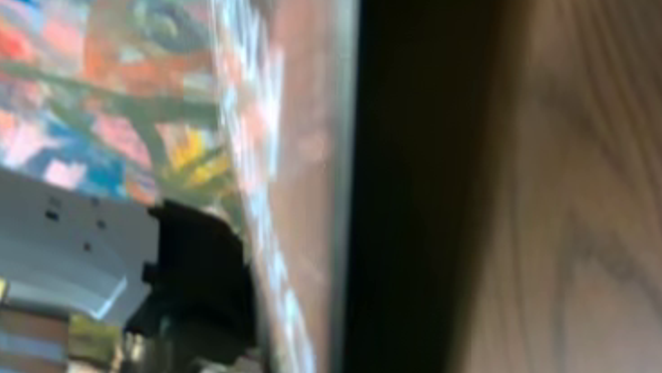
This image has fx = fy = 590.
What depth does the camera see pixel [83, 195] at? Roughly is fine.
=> approximately 32 centimetres
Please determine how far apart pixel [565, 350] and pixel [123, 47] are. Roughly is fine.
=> approximately 87 centimetres
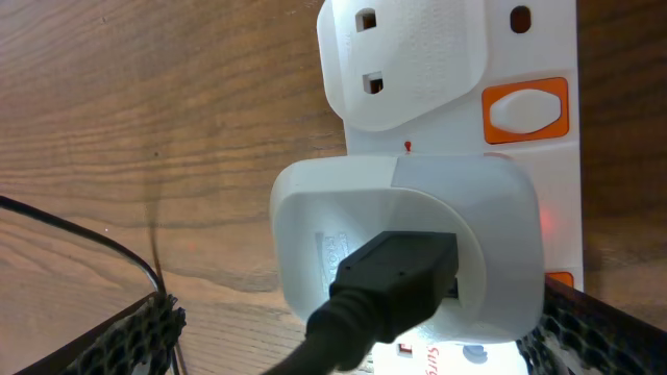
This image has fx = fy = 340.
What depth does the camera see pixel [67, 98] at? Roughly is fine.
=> approximately 22 centimetres
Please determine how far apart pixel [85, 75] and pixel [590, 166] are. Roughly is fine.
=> approximately 26 centimetres
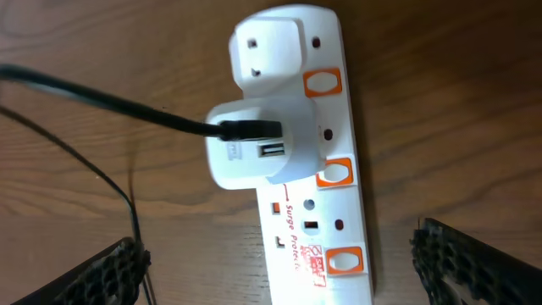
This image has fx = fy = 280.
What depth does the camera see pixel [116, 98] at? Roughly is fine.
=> approximately 8 centimetres
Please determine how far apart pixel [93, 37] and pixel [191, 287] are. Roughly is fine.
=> approximately 26 centimetres
